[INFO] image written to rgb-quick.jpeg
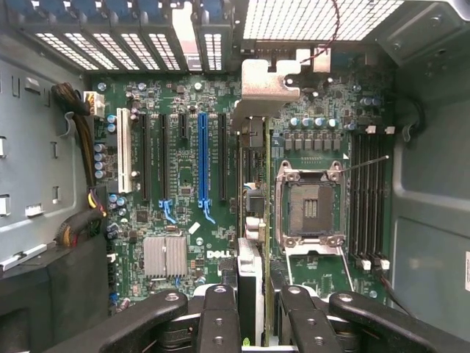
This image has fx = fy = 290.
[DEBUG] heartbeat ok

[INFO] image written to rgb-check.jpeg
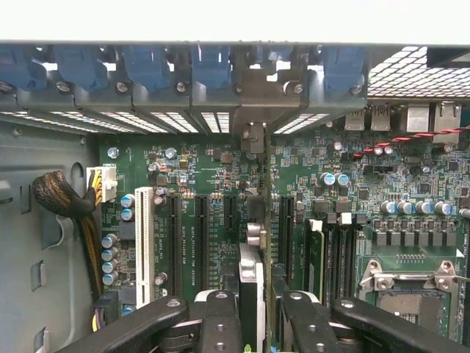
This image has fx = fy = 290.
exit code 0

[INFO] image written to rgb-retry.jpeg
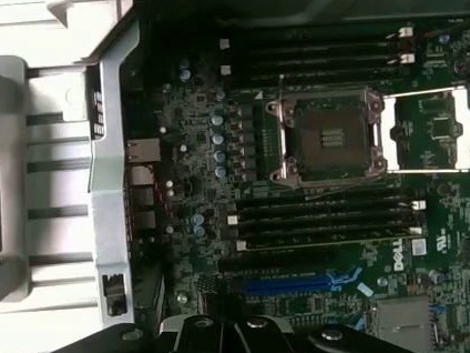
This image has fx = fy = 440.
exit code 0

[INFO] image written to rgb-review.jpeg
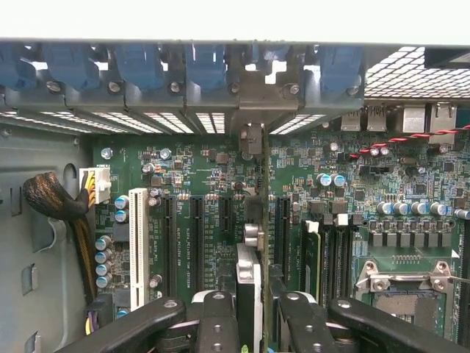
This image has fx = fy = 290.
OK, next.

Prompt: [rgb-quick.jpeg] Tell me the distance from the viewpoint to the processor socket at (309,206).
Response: 31.3 cm

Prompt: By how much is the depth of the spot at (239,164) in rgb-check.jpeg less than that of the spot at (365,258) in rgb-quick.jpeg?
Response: 10.3 cm

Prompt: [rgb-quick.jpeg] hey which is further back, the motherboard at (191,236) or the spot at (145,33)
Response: the motherboard at (191,236)

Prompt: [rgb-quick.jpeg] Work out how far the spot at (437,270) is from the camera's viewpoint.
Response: 25.3 cm

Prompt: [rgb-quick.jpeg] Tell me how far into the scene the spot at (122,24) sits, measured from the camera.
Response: 19.4 cm

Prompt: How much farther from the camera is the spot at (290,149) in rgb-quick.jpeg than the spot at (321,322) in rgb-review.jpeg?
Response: 21.9 cm

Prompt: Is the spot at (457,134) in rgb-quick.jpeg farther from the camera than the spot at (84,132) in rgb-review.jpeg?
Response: yes

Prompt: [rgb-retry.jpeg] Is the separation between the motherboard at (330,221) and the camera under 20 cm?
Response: no

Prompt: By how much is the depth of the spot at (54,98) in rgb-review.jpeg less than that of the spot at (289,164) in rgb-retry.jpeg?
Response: 25.7 cm

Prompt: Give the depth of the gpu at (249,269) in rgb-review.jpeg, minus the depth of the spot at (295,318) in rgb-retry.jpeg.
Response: -22.4 cm

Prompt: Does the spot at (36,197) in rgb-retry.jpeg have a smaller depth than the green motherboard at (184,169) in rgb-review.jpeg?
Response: no

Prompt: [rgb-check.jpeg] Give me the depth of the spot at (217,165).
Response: 21.0 cm

